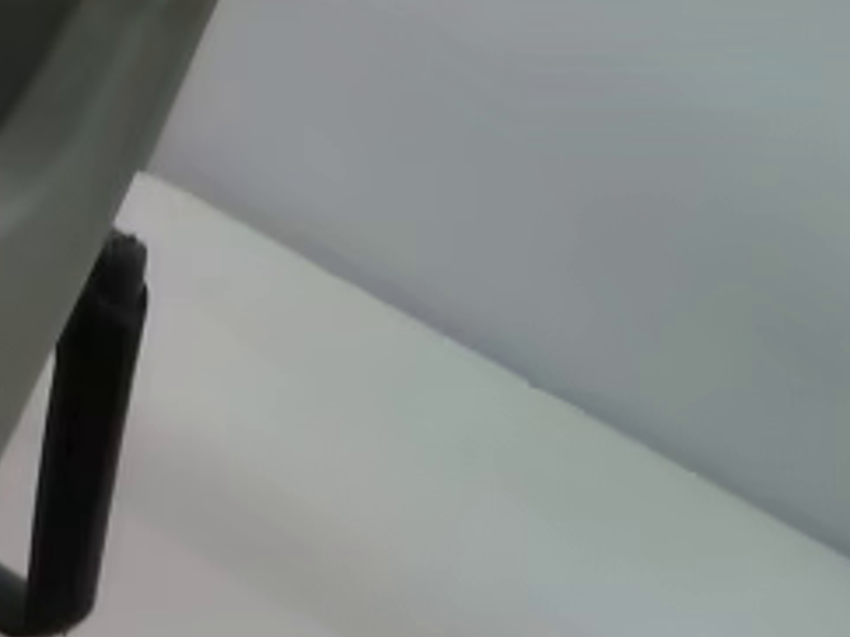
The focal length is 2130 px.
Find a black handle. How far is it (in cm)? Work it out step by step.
Position in the image: (96, 358)
Edge pixels: (1, 631), (146, 324)
Size in the image = √((146 - 1)² + (631 - 324)²) = 340 px
Real size ≈ 7.7 cm
Depth = focal length · real size / size in the image = 2130 · 7.7 / 340 = 48.2 cm
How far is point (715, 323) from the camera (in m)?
0.918
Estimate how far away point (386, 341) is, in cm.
87.7
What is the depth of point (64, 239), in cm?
31.8
